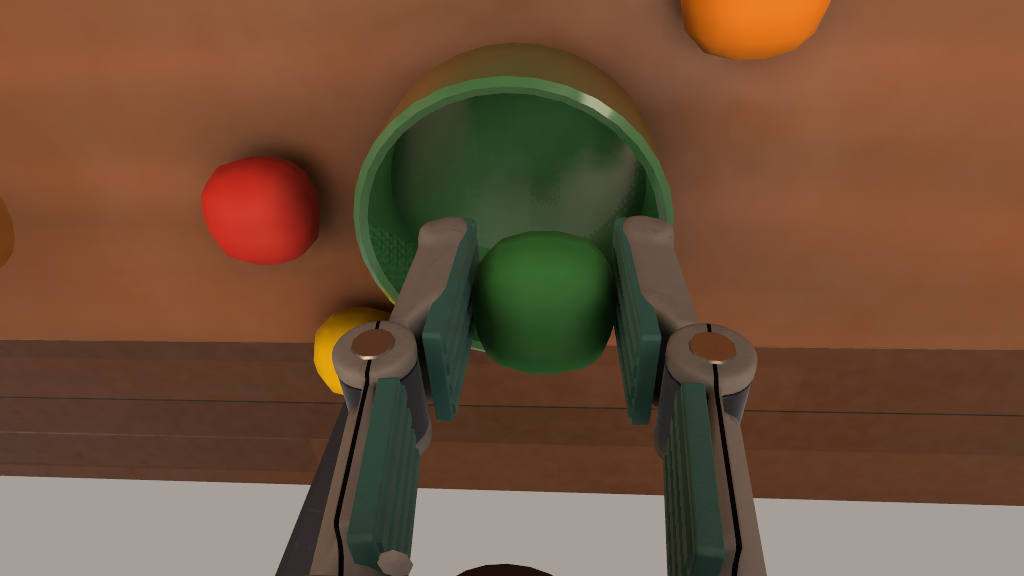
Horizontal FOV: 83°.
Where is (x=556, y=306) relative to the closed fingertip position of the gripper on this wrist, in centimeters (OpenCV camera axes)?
(0.2, 0.3, -1.5)

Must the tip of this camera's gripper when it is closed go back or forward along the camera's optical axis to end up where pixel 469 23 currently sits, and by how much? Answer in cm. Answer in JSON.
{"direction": "forward", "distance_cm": 2.7}

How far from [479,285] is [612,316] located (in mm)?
30

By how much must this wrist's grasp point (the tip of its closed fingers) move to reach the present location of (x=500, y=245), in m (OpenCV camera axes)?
(-0.010, -0.011, -0.005)

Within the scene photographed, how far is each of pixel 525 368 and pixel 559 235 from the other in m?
0.031

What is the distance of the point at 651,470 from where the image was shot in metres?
1.528

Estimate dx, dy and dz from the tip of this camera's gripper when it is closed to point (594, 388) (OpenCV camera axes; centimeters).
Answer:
(18.5, 23.4, 122.8)

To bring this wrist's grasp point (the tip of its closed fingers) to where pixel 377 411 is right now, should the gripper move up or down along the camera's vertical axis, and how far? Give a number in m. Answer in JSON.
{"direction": "down", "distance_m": 0.018}

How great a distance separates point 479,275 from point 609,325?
0.031 m

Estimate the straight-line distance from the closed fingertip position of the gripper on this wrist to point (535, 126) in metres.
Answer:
0.063

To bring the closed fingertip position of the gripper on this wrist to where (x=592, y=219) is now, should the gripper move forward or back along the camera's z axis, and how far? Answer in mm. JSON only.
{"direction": "forward", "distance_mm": 56}

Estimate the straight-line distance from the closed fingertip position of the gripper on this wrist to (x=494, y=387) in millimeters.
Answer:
1271

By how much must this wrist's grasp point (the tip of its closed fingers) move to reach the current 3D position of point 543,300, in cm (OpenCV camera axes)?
(-0.1, 0.1, -1.5)

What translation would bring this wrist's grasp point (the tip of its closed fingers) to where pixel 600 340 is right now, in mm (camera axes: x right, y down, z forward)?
(12, 10, -6)

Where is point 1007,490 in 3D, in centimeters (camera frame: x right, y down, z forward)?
(125.9, 51.5, 148.4)

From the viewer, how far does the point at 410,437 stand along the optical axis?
10.5 cm

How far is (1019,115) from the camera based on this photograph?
168 mm

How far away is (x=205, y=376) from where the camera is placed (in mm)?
1426

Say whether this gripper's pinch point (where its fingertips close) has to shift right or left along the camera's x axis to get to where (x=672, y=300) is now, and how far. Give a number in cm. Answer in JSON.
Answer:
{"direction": "right", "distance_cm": 2.3}

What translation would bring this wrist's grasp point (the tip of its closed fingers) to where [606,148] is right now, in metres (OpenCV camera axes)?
(0.021, -0.044, 0.041)
